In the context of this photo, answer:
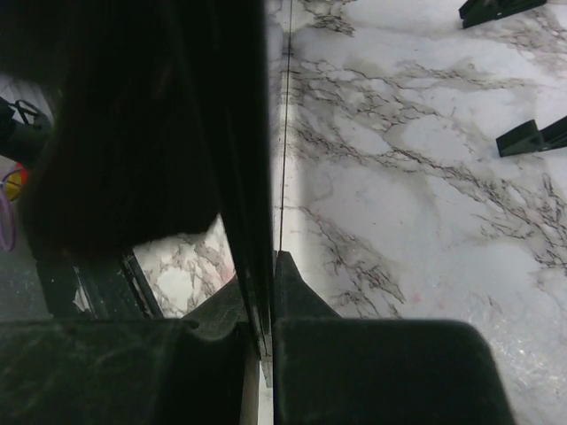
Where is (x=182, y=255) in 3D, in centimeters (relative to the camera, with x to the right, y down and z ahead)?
(-12.0, 4.8, 40.3)

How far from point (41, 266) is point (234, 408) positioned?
55.4cm

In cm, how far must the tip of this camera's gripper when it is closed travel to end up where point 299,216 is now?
21.1

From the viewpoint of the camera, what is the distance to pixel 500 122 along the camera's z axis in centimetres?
30.7

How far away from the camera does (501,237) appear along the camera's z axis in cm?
27.7

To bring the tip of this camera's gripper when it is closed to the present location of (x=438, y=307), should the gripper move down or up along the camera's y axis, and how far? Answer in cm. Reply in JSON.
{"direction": "down", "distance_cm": 5.6}

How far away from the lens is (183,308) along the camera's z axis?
1.240 feet

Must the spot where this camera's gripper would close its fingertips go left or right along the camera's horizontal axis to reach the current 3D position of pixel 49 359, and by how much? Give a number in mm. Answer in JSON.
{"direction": "left", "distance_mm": 16}

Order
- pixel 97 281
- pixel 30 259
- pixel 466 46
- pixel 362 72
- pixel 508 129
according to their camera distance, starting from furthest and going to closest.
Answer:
1. pixel 30 259
2. pixel 97 281
3. pixel 362 72
4. pixel 466 46
5. pixel 508 129

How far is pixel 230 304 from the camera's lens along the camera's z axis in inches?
3.55

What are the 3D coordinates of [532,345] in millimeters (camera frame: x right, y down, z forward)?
(177, 95, 248)

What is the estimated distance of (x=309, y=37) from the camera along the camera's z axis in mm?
434

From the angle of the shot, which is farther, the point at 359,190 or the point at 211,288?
the point at 211,288

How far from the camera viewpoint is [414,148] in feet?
1.089

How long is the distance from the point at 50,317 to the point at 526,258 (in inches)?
21.35

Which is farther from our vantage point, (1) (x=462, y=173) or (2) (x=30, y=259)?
(2) (x=30, y=259)

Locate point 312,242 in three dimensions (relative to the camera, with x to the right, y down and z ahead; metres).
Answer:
(0.026, 0.027, 0.343)

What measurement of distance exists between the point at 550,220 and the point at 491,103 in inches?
4.65

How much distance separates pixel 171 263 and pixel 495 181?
0.342 meters

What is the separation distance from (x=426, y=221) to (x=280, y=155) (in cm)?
17.3

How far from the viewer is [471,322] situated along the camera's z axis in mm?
267

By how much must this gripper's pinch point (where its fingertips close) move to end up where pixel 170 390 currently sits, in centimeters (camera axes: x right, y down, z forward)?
(-0.6, -0.2, -11.4)

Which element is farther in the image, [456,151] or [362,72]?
[362,72]

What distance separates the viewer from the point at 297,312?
0.272 ft

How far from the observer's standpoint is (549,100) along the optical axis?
296mm

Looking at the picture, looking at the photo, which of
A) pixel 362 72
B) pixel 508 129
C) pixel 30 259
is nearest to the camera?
pixel 508 129

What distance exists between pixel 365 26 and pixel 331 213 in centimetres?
23.3
